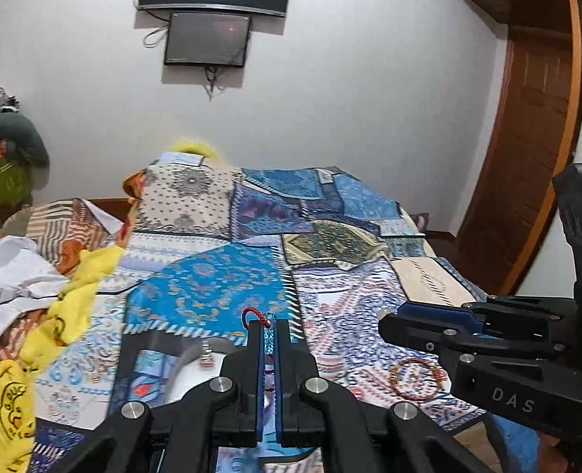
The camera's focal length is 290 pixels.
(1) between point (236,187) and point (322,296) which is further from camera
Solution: Point (236,187).
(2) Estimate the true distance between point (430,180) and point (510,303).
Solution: About 80 inches.
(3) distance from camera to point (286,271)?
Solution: About 18 inches.
